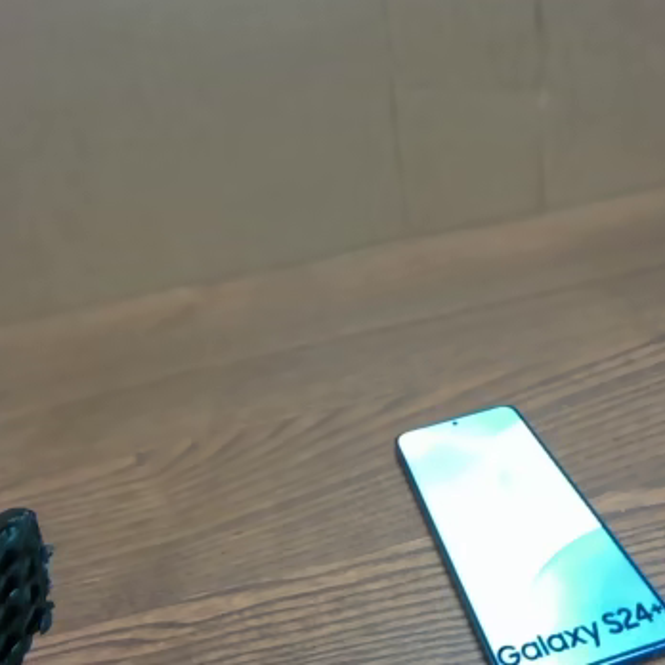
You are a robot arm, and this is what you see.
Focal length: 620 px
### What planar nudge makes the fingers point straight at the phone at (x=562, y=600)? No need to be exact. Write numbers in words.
right by nine centimetres; down by fourteen centimetres

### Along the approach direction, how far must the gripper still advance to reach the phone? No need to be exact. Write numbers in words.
eleven centimetres

